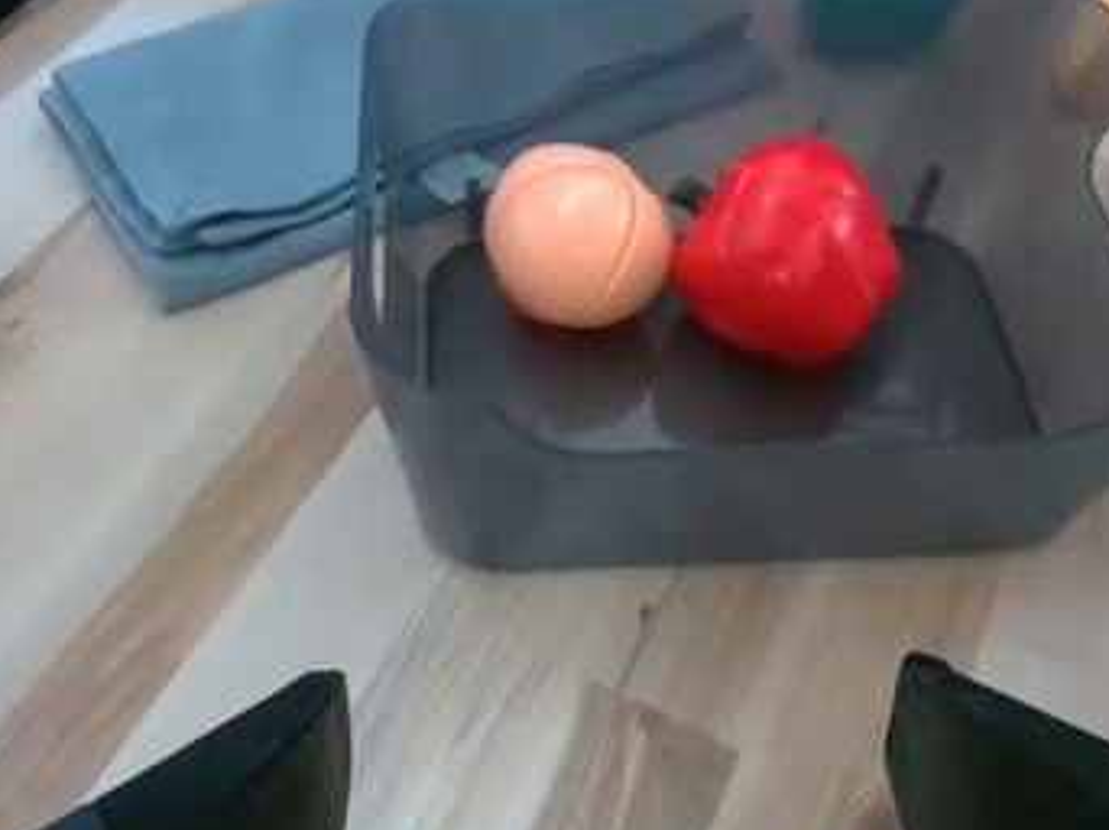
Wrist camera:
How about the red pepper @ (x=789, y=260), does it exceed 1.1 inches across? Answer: Yes.
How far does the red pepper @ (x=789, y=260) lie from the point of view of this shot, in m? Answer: The camera is 0.271 metres from the red pepper @ (x=789, y=260).
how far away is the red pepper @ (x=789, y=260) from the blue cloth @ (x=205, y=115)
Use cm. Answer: roughly 20.5 centimetres
